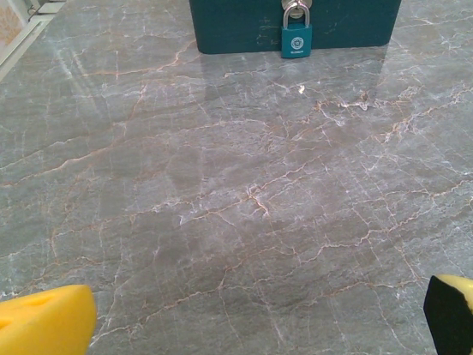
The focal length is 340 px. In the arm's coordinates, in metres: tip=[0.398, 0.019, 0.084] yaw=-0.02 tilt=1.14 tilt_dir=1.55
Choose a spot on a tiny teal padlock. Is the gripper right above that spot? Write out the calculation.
Tiny teal padlock: pixel (296, 34)
Going straight down, the gripper lands at: (262, 350)
Error right in the picture ≈ 0.030 m
Error up in the picture ≈ 0.221 m
Picture right, in the arm's axes = (cos(yaw), sin(yaw)) = (cos(-0.02), sin(-0.02)) = (1.000, -0.020)
Picture up, in the arm's axes = (-sin(yaw), cos(yaw)) = (0.020, 1.000)
Move = error right · picture right + error up · picture up = 0.030 · (1.000, -0.020) + 0.221 · (0.020, 1.000) = (0.034, 0.220) m
New position = tip + move = (0.398, 0.019) + (0.034, 0.220) = (0.432, 0.239) m
Length of the move = √(0.034² + 0.220²) = 0.223 m
Lined up (within 0.02 m)? 0.223 ≥ 0.02, so no
